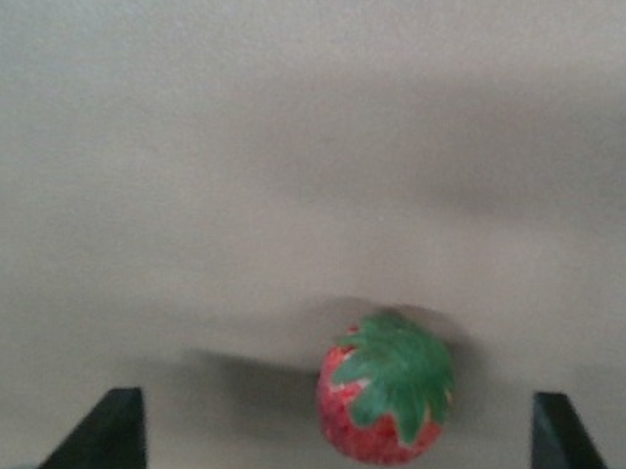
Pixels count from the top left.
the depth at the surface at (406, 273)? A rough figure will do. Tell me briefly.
That's 16 cm.
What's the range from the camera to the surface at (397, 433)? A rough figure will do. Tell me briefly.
That's 15 cm.
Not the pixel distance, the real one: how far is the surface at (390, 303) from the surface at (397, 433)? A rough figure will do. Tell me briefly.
About 3 cm, straight-line.
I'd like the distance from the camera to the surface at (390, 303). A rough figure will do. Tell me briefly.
The camera is 17 cm from the surface at (390, 303).
